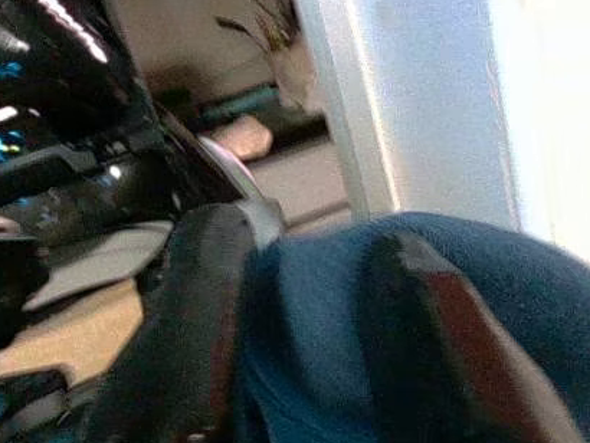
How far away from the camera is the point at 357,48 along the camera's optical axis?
1.187 feet

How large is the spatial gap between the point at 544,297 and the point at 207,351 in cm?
6.3

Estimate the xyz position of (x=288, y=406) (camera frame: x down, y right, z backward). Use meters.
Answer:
(0.032, -0.001, -0.103)

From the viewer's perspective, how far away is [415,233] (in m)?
0.103

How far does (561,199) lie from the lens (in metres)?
0.266

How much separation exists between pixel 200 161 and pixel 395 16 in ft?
1.281

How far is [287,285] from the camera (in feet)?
0.339

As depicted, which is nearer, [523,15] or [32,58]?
[523,15]

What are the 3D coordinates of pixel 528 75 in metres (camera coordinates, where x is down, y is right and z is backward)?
(-0.061, 0.096, -0.245)

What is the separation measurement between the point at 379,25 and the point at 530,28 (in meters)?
0.109

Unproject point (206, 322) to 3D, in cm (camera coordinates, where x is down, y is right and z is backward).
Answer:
(1.2, -1.0, -6.7)

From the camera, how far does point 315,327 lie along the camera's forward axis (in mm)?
102

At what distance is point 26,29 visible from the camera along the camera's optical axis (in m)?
0.679

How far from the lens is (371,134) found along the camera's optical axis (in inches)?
14.99

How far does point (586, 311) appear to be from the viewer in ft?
0.328

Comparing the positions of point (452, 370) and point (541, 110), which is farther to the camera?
point (541, 110)

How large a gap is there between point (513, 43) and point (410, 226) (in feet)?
0.542

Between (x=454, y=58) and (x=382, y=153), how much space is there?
0.121 m

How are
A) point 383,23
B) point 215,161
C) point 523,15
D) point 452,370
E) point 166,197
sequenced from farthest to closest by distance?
point 166,197
point 215,161
point 383,23
point 523,15
point 452,370

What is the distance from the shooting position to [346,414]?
3.89 inches

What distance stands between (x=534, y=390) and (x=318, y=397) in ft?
0.139

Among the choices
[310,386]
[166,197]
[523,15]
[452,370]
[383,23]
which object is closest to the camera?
[452,370]
